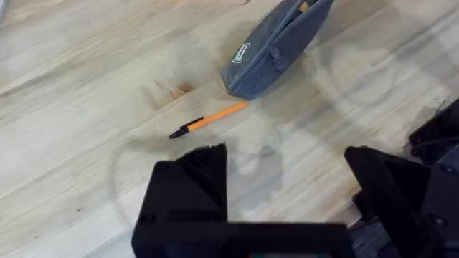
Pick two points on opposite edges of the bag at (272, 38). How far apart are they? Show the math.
Actual size ≈ 8.0 cm
Edges: (258, 25), (295, 59)
Apparent size = √((295 − 258)² + (59 − 25)²) = 50 px
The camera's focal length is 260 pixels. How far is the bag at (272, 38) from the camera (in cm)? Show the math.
Distance from the camera = focal length × actual size / apparent size = 260 × 8.0 / 50 = 41.6 cm
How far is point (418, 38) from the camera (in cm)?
54.2
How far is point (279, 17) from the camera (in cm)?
39.1
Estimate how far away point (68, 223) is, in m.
0.396
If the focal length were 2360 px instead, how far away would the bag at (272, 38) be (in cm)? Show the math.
Distance from the camera = focal length × actual size / apparent size = 2360 × 8.0 / 50 = 377.6 cm
